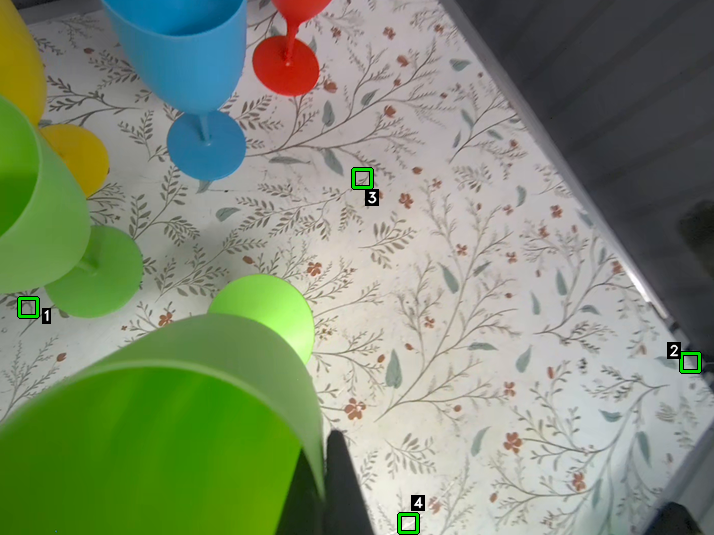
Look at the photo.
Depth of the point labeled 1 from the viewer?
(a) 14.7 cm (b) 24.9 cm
b

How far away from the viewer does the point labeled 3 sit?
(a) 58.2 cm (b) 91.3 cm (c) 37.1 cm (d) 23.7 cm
c

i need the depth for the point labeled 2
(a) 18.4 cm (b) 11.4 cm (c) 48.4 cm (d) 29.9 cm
c

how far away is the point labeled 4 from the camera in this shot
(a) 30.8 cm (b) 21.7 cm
a

